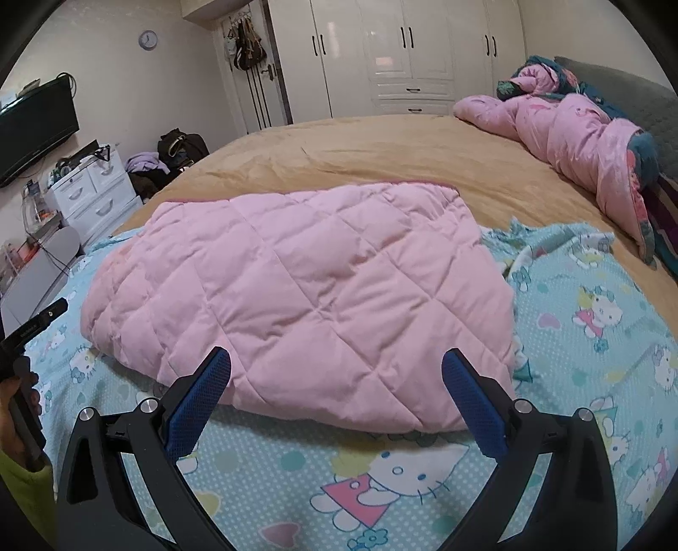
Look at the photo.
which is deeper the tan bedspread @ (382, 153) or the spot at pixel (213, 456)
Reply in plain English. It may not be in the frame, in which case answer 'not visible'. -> For the tan bedspread @ (382, 153) versus the spot at pixel (213, 456), the deeper object is the tan bedspread @ (382, 153).
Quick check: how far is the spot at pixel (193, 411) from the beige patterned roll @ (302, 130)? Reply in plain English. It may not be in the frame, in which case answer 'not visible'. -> not visible
